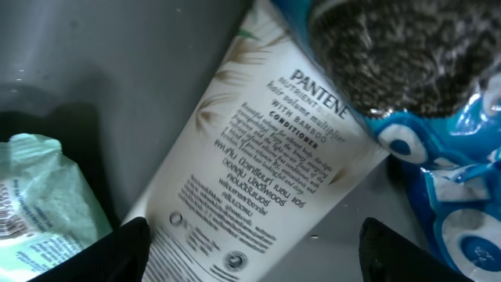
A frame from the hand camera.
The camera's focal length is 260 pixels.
Measure the sideways offset of the pale mint-green crinkly packet from the jaws. Answer in cm. Positive means left.
8.6
What advance is still needed to bring the fingertips level with the pale mint-green crinkly packet, in cm?
1.3
Exercise: find the lateral displacement from the fingertips to the blue Oreo pack. Answer in cm. Positive means left.
-3.7
